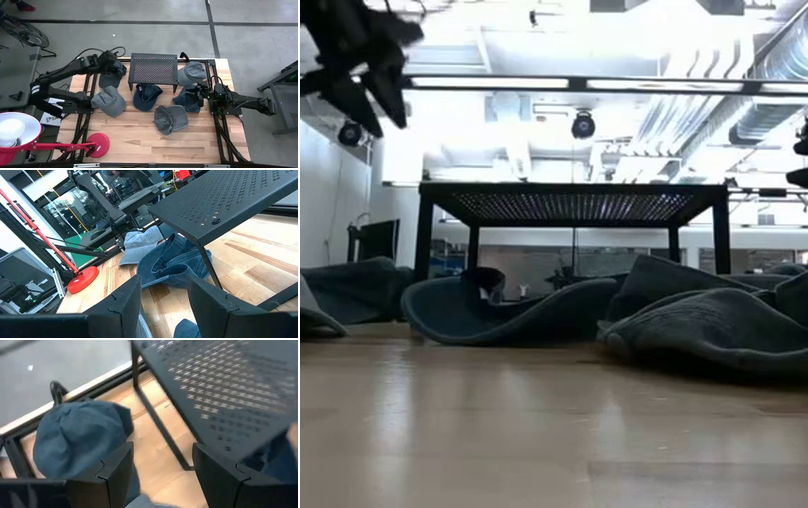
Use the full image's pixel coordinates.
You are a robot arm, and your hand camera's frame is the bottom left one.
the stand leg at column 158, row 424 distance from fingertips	251 mm.
